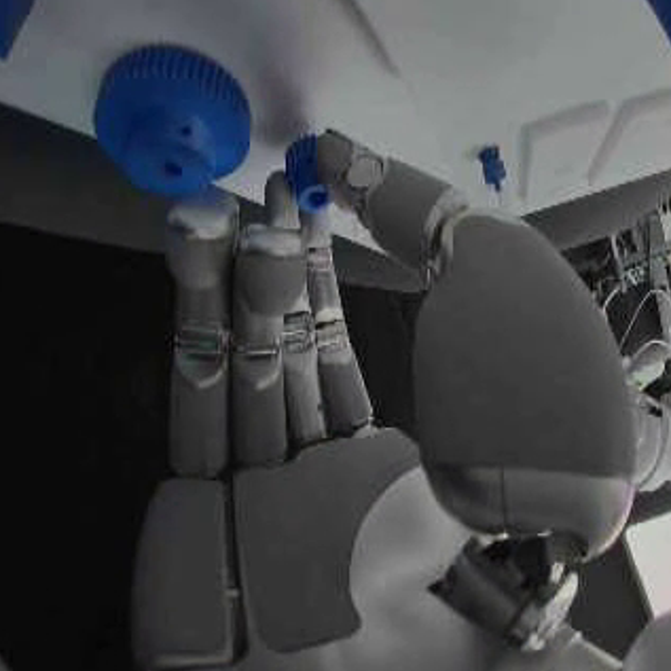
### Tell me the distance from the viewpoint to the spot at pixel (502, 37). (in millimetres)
About 62mm

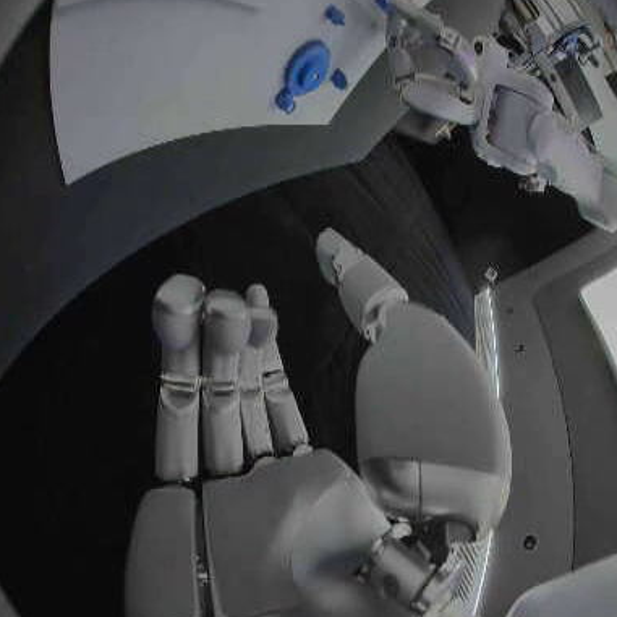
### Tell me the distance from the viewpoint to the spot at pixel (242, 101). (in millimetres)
About 187mm

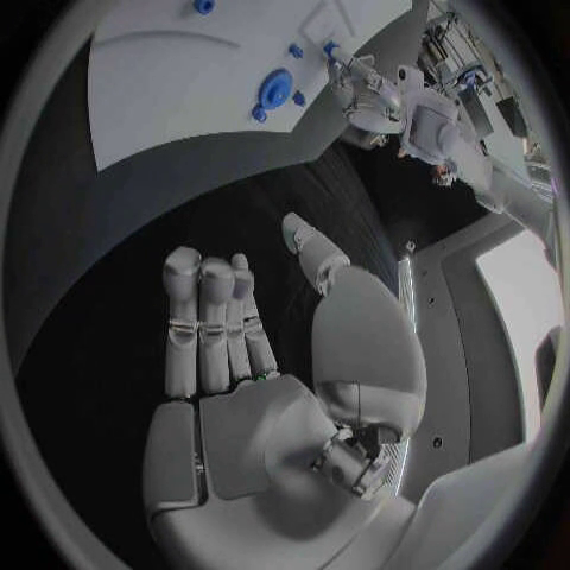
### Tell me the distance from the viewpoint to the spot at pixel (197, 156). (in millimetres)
About 203mm

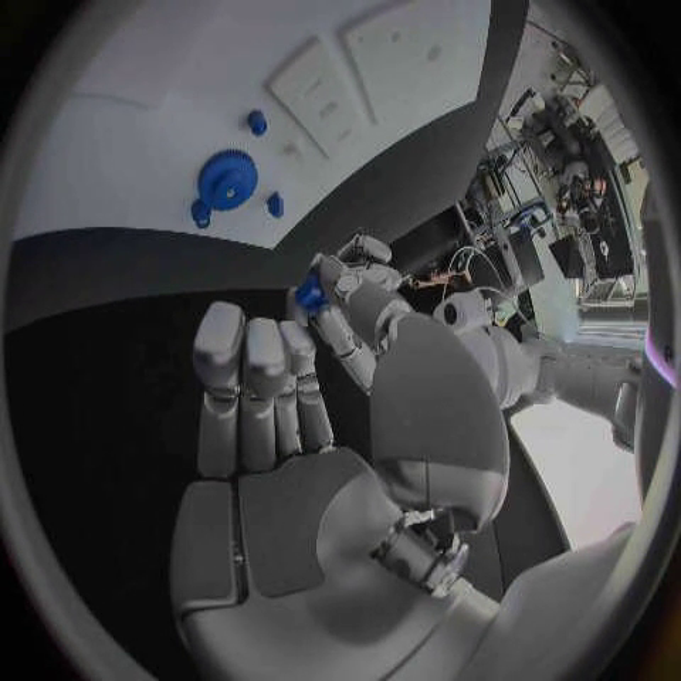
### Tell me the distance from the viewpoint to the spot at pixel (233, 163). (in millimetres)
About 130mm

